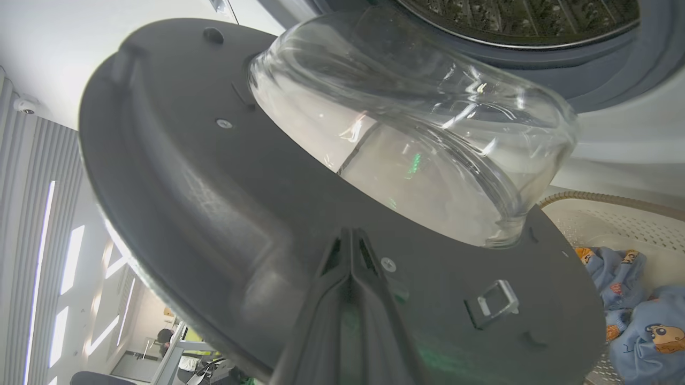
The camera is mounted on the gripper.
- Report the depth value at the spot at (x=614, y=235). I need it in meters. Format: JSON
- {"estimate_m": 0.377}
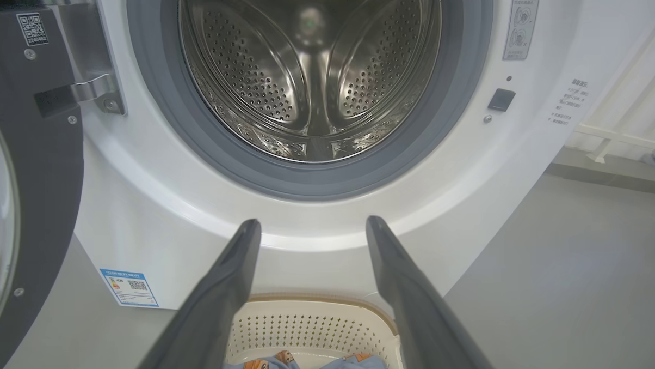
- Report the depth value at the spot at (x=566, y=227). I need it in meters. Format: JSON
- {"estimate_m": 0.936}
